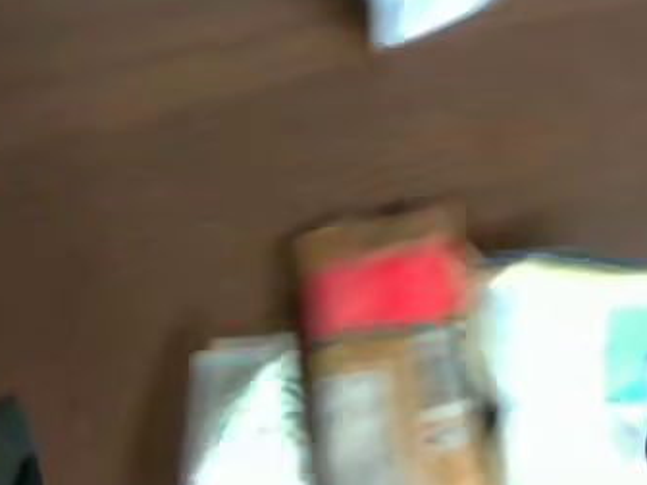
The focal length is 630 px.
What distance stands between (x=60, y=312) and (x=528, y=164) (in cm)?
30.7

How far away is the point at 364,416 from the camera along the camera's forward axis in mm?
329

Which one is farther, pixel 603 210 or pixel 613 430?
pixel 603 210

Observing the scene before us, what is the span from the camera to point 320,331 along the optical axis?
0.348m

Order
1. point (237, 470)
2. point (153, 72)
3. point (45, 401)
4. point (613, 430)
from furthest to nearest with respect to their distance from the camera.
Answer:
point (153, 72)
point (45, 401)
point (613, 430)
point (237, 470)

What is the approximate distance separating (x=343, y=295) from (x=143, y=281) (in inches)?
4.90

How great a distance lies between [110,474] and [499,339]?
0.225m

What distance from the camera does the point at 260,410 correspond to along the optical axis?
31.2 centimetres

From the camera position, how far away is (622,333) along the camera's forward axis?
330mm

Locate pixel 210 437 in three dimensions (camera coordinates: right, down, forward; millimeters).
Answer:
(-55, 95, 315)

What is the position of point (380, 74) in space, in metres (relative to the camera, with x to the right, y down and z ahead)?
(0.039, -0.116, 0.424)

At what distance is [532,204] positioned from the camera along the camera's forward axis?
401mm

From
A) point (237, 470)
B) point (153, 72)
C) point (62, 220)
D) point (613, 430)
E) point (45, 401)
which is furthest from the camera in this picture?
point (153, 72)

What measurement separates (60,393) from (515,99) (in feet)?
1.119

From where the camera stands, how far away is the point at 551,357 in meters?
0.336

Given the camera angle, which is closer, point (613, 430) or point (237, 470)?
point (237, 470)

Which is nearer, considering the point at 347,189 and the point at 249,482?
the point at 249,482

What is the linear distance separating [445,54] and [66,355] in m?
0.312

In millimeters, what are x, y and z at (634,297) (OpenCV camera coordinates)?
(164, 29, 326)

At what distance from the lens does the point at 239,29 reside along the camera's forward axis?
1.415ft

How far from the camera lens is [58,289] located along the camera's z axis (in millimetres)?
380

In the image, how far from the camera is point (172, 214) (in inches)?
15.52

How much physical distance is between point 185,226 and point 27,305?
0.102 m
